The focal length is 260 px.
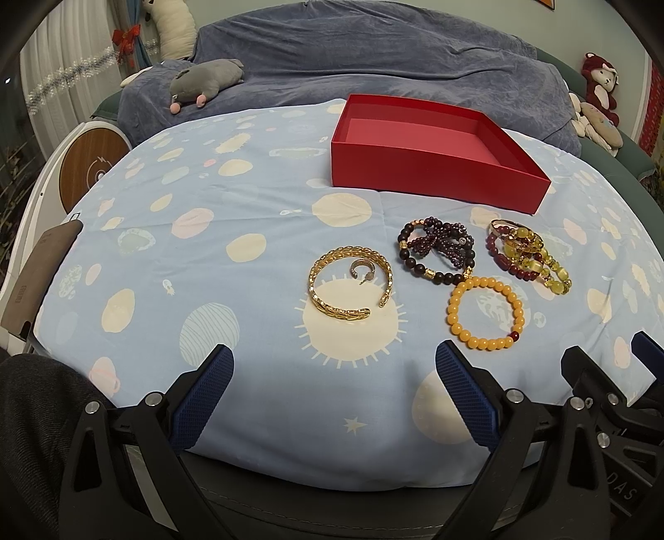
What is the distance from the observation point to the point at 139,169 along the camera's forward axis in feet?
1.130

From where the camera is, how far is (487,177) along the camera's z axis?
0.680 ft

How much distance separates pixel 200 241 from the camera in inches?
8.26

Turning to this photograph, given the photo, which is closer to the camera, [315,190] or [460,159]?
[460,159]

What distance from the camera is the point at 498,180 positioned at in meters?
0.207

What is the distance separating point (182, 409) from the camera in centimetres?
6.3

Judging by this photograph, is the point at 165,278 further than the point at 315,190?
No

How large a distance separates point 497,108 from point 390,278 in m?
1.099

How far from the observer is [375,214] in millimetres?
223

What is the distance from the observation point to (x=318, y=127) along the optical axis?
1.215 feet

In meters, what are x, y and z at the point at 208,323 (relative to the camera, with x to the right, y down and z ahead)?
(-0.086, 0.037, 0.159)

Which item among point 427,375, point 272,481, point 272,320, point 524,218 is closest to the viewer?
point 272,481

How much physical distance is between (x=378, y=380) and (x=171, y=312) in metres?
0.154

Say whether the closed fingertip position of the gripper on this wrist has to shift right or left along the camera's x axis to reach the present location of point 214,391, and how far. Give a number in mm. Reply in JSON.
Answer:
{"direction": "left", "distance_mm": 49}

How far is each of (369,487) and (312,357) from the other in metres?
0.084

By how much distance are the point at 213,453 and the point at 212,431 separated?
14 mm

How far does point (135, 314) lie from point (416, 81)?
1287 millimetres

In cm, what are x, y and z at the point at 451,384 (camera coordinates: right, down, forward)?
(5.1, 4.9, 9.3)

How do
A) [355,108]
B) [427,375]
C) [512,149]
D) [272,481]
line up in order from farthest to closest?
[355,108], [512,149], [427,375], [272,481]

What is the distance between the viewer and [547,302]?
0.156 meters

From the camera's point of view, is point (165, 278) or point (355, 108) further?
point (355, 108)

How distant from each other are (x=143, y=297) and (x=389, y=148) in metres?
0.252

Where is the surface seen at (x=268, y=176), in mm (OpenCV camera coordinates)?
(-73, -106, 271)

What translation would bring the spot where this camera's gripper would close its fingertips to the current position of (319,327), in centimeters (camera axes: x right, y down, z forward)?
(-0.8, 0.1, 2.7)

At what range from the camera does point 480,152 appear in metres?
0.320

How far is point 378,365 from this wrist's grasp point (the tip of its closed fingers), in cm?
3.5

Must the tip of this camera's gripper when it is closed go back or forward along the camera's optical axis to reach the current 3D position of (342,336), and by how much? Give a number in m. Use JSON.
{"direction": "forward", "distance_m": 0.022}
